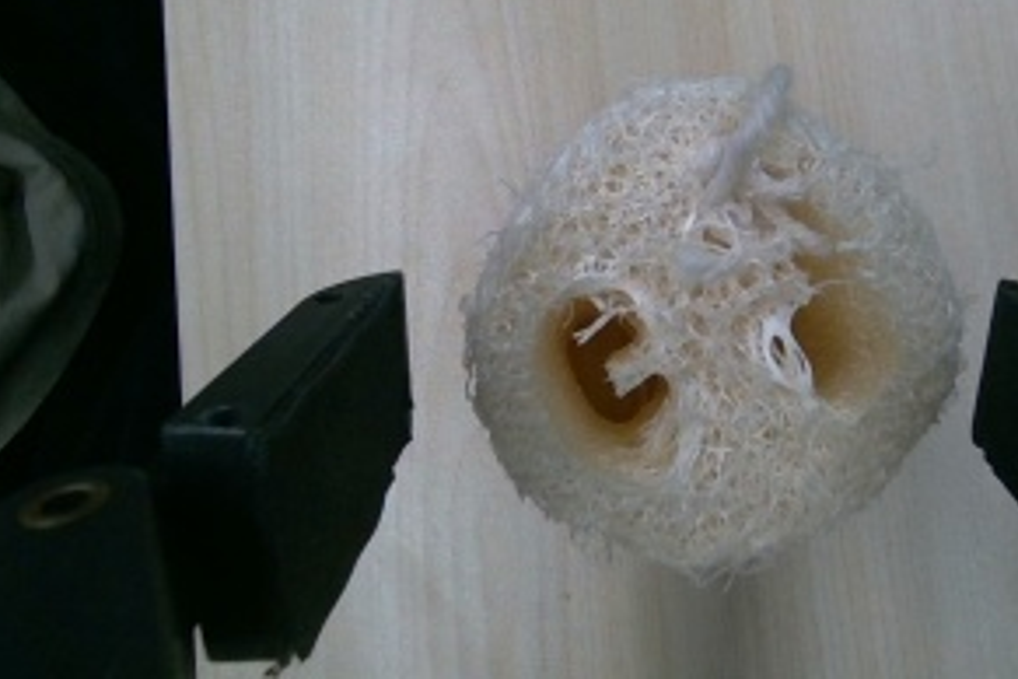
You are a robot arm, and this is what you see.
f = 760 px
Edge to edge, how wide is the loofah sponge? about 59 mm
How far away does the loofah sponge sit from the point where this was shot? about 93 mm
